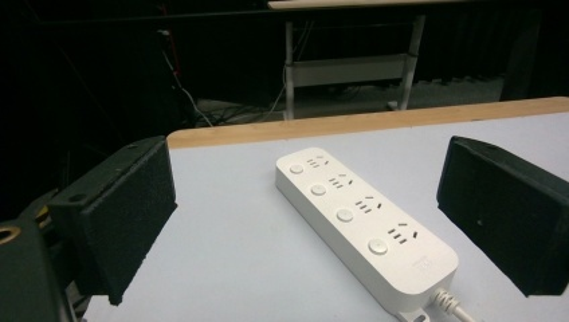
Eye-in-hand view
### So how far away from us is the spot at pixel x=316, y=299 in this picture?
roughly 23.8 cm

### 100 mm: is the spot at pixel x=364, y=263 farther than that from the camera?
yes

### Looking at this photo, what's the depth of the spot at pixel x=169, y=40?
roughly 195.2 cm

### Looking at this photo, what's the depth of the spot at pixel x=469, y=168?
roughly 8.5 cm

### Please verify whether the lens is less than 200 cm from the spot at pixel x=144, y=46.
yes

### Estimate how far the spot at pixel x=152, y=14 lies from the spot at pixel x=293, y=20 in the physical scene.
roughly 68.5 cm

